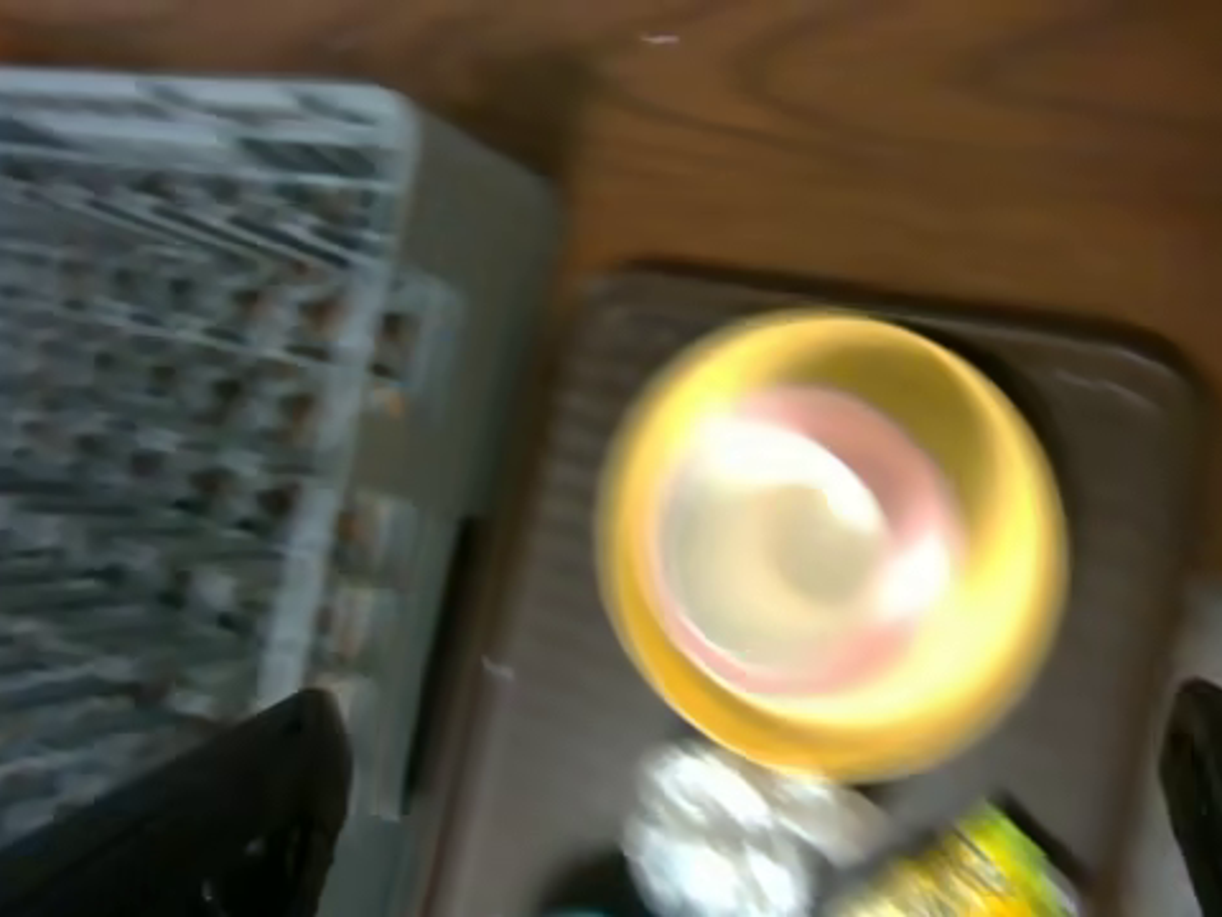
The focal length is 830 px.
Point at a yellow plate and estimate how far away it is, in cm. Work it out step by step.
Pixel: (879, 729)
Opposite edges: (786, 767), (875, 323)
Size in the image = √((875 − 786)² + (767 − 323)²) = 453 px
Actual size ≈ 18.5 cm
Distance from the camera = focal length × actual size ÷ size in the image = 830 × 18.5 ÷ 453 = 33.9 cm
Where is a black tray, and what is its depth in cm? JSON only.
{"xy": [574, 717], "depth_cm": 38.7}
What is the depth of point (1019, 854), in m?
0.309
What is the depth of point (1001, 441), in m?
0.317
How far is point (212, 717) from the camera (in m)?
0.456
